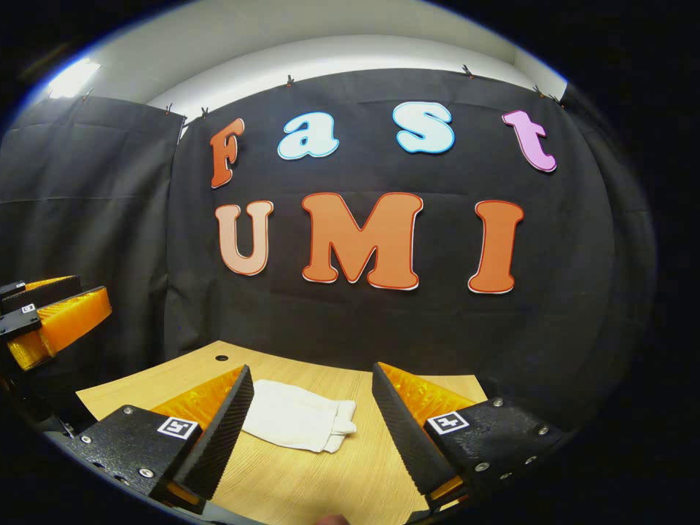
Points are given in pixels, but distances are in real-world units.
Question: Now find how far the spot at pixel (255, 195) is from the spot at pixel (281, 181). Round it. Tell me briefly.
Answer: roughly 12 cm

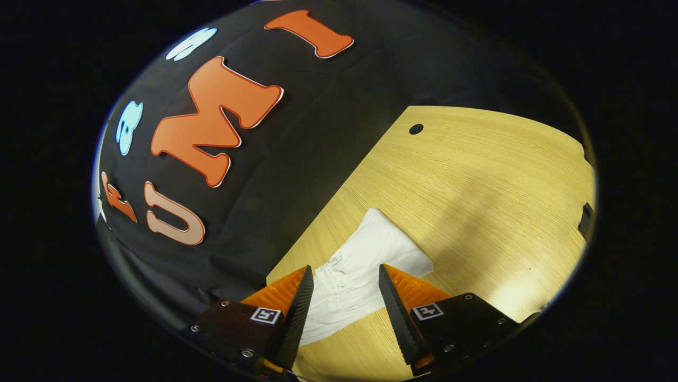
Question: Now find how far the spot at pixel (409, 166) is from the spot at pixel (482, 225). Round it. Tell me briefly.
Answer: roughly 26 cm

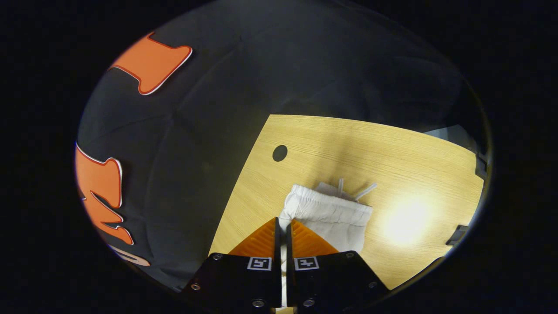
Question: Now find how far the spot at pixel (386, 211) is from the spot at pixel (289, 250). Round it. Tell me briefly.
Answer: roughly 21 cm

